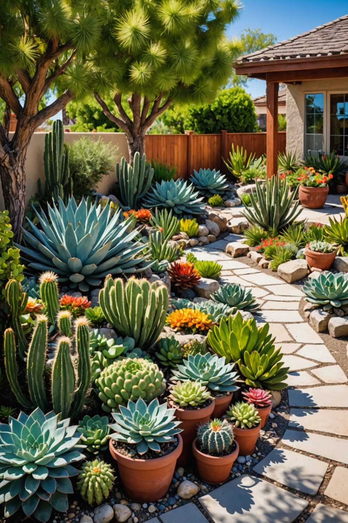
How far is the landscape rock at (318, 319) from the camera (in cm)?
630.5
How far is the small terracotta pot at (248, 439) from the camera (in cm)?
393.4
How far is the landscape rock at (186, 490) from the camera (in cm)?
353.7
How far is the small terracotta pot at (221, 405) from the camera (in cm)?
423.8
